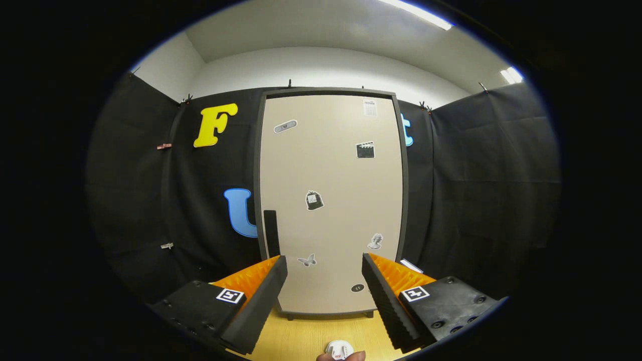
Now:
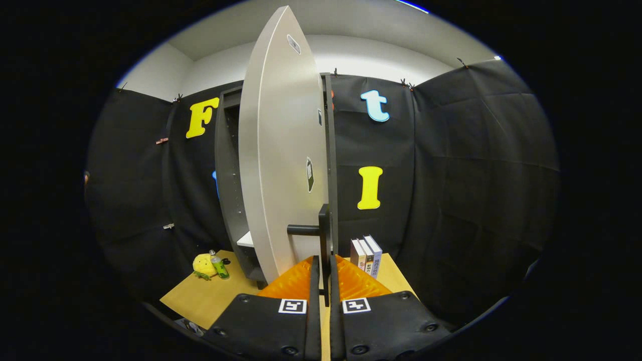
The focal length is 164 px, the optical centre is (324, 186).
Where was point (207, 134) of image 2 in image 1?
[220, 145]
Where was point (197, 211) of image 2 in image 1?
[205, 231]
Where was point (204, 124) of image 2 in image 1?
[217, 133]
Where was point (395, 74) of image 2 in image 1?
[414, 97]
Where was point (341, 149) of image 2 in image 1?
hidden
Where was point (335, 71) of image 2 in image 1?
[361, 91]
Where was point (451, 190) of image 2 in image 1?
[467, 211]
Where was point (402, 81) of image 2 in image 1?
[421, 104]
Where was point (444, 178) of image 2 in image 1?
[461, 200]
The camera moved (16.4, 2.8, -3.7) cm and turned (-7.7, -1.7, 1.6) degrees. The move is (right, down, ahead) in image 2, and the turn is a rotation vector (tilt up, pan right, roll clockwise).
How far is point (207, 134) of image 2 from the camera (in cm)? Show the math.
Same point in image 1: (220, 145)
Lens distortion: too large to triangulate
Depth ≈ 76.9 cm
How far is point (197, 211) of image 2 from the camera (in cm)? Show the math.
Same point in image 1: (205, 231)
Lens distortion: too large to triangulate
Depth ≈ 79.0 cm
